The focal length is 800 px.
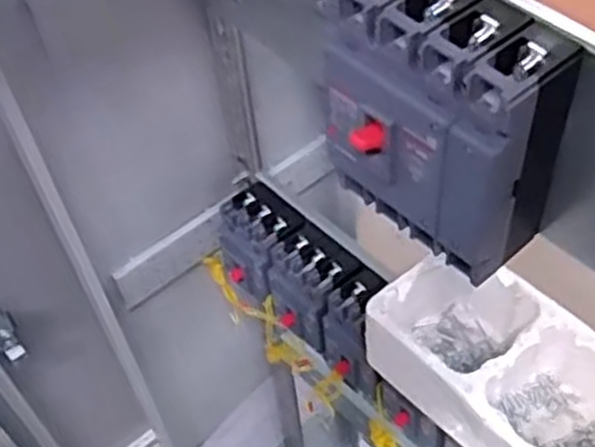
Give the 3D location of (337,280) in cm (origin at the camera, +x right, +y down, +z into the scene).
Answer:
(4.1, 5.7, 79.8)

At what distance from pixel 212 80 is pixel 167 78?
44mm

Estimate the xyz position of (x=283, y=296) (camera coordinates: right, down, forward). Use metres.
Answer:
(-0.012, 0.077, 0.843)

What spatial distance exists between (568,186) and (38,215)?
65.9 cm

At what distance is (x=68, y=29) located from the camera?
76.7 cm

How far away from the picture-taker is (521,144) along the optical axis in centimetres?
47.2

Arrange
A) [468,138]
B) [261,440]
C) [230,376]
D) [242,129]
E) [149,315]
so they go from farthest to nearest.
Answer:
[261,440] > [230,376] > [149,315] > [242,129] > [468,138]

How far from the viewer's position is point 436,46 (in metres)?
0.475

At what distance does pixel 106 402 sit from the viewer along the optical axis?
153.3 centimetres

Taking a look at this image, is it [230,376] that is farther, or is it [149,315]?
[230,376]

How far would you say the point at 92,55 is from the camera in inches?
31.40

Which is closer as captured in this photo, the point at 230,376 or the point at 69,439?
the point at 230,376

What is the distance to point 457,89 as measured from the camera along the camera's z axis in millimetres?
465

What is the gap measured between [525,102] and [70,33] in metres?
0.467

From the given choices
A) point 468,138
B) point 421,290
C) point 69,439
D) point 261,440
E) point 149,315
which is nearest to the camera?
point 468,138

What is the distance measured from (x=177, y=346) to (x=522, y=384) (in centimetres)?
51.1

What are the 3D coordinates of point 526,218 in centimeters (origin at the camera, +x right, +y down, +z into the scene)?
(16.3, -0.3, 56.1)

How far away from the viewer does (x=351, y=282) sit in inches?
31.02

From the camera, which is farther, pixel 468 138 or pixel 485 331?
pixel 485 331

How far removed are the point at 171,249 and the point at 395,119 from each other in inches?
18.51

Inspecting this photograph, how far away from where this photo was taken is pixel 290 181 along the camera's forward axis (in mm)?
1015

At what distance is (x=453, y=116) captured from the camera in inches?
18.54

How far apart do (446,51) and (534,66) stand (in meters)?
0.051
